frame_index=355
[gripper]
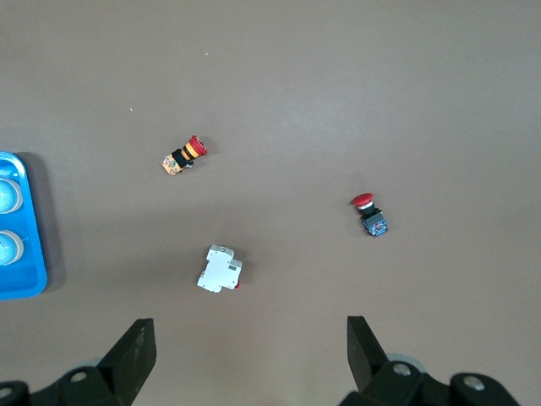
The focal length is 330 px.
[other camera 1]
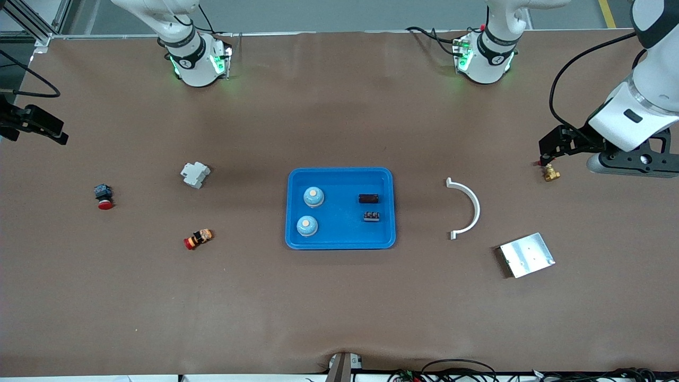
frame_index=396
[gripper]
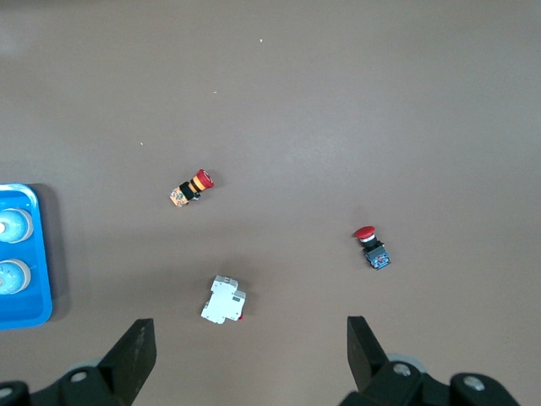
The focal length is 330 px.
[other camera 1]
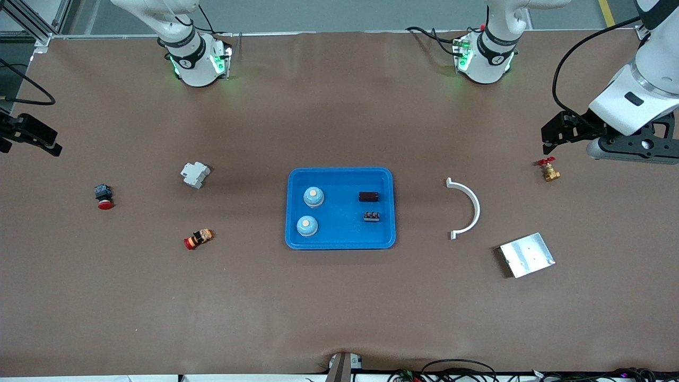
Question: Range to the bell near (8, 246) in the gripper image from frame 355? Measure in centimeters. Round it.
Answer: 58 cm

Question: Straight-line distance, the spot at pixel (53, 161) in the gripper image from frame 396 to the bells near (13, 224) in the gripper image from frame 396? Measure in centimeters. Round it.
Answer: 13 cm

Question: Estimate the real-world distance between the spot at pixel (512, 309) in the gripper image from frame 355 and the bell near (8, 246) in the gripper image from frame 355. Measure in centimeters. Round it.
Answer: 98 cm

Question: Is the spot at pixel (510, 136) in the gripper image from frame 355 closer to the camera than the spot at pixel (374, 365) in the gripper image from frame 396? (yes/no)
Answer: no

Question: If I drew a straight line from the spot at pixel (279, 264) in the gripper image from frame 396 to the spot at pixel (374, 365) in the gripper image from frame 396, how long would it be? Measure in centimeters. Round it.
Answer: 53 cm

